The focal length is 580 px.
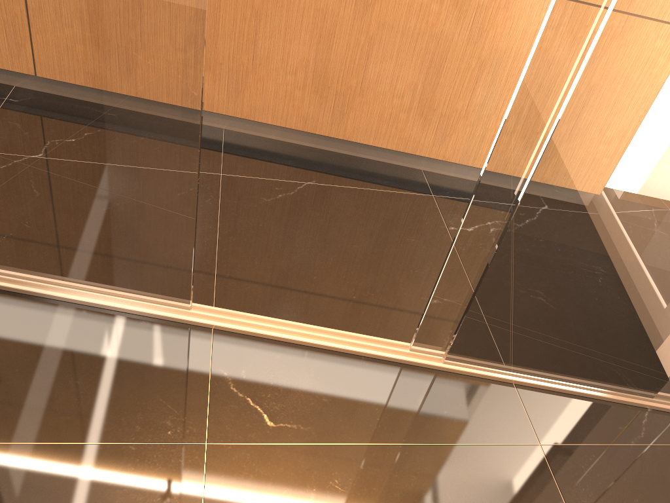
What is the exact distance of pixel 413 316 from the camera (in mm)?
2111

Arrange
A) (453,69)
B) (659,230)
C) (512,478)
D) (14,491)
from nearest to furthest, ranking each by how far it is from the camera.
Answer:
1. (14,491)
2. (659,230)
3. (512,478)
4. (453,69)

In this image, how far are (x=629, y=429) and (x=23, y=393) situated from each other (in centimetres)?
184

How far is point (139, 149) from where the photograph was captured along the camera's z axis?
153 centimetres

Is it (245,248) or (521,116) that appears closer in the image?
(521,116)

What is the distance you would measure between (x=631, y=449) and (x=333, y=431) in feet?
3.15

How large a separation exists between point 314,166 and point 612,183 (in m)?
1.55

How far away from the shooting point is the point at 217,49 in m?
2.59

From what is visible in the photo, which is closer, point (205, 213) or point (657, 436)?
point (657, 436)

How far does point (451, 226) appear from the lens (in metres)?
2.61

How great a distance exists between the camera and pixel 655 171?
1.44 m

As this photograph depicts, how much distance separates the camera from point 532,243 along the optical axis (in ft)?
5.26

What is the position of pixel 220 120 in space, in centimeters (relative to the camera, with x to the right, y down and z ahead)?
(-57, -65, 286)

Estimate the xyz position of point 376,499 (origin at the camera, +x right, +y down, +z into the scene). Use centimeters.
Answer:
(11, 66, 154)

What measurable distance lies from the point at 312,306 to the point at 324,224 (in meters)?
0.50

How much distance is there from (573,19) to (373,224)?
1.35 m

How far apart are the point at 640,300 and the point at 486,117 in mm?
1273

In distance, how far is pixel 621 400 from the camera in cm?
197

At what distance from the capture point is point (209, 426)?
161 cm

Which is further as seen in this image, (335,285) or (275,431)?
(335,285)

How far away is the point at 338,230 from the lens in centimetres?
242

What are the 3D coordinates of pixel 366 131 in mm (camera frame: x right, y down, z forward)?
(149, -577, 2787)

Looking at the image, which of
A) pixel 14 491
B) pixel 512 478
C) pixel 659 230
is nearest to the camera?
pixel 14 491
